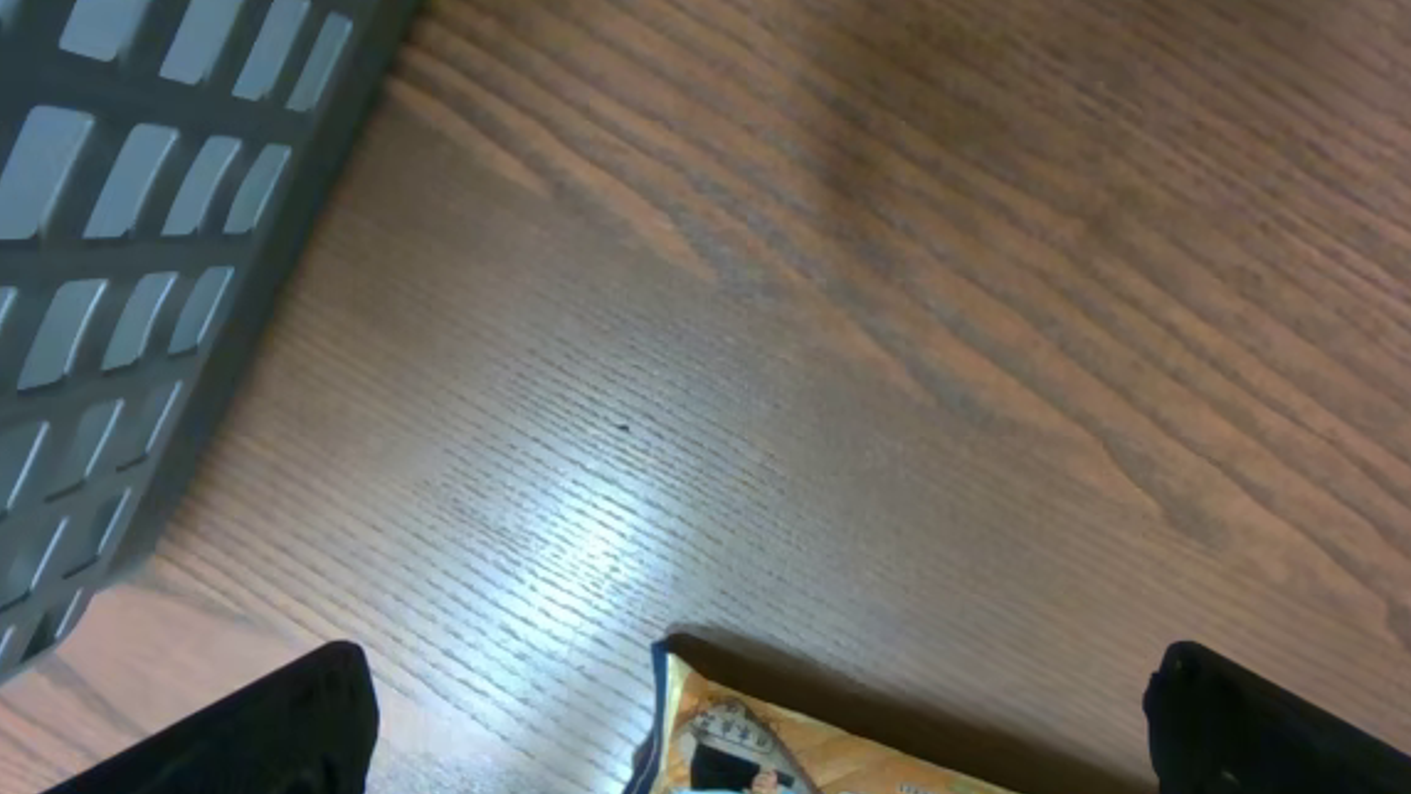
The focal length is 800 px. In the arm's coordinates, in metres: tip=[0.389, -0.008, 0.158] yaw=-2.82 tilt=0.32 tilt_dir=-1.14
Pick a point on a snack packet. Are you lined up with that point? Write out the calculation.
Snack packet: at (756, 777)
Spot straight below the gripper: (769, 442)
Error right in the picture ~ -0.003 m
Error up in the picture ~ -0.098 m
Picture right, in the arm's axes = (cos(yaw), sin(yaw)) = (cos(-2.82), sin(-2.82)) = (-0.949, -0.316)
Picture up, in the arm's axes = (-sin(yaw), cos(yaw)) = (0.316, -0.949)
Move = error right * picture right + error up * picture up = -0.003 * (-0.949, -0.316) + (-0.098) * (0.316, -0.949) = (-0.028, 0.094) m
New position = tip + move = (0.389, -0.008) + (-0.028, 0.094) = (0.361, 0.086) m
Distance to move = sqrt((-0.028)**2 + 0.094**2) = 0.098 m
Lined up (within 0.02 m)? 0.098 >= 0.02, so no
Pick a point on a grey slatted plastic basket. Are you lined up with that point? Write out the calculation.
Grey slatted plastic basket: at (168, 82)
Spot straight below the gripper: (769, 442)
Error right in the picture ~ -0.117 m
Error up in the picture ~ 0.086 m
Picture right, in the arm's axes = (cos(yaw), sin(yaw)) = (cos(-2.82), sin(-2.82)) = (-0.949, -0.316)
Picture up, in the arm's axes = (-sin(yaw), cos(yaw)) = (0.316, -0.949)
Move = error right * picture right + error up * picture up = -0.117 * (-0.949, -0.316) + 0.086 * (0.316, -0.949) = (0.138, -0.045) m
New position = tip + move = (0.389, -0.008) + (0.138, -0.045) = (0.527, -0.053) m
Distance to move = sqrt(0.138**2 + (-0.045)**2) = 0.145 m
Lined up (within 0.02 m)? 0.145 >= 0.02, so no
